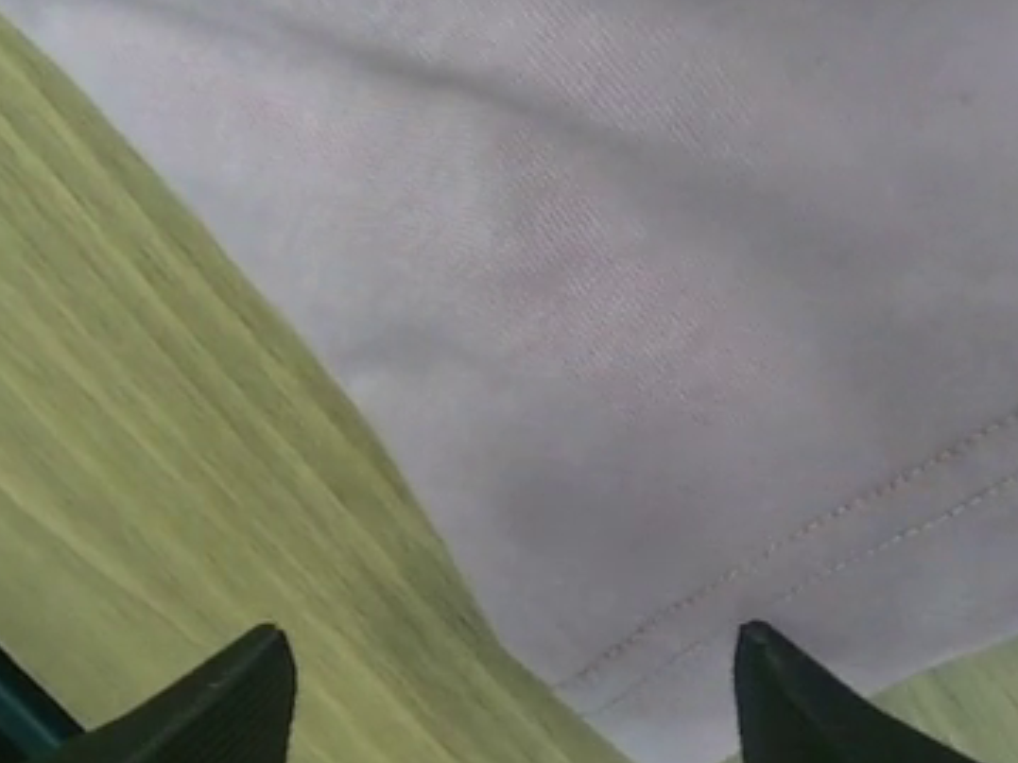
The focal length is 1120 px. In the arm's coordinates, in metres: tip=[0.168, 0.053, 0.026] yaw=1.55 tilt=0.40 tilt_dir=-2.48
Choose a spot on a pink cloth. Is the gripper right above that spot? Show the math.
Pink cloth: at (863, 231)
Spot straight below the gripper: (541, 572)
Offset right in the picture ≈ 0.039 m
Offset up in the picture ≈ 0.055 m
Picture right, in the arm's axes = (cos(yaw), sin(yaw)) = (cos(1.55), sin(1.55)) = (0.021, 1.000)
Picture up, in the arm's axes = (-sin(yaw), cos(yaw)) = (-1.000, 0.021)
Move = offset right · picture right + offset up · picture up = 0.039 · (0.021, 1.000) + 0.055 · (-1.000, 0.021) = (-0.054, 0.040) m
Goal = tip + move = (0.168, 0.053) + (-0.054, 0.040) = (0.114, 0.093) m
Length of the move = √((-0.054)² + 0.040²) = 0.067 m
Lined up (within 0.02 m)? 0.067 ≥ 0.02, so no
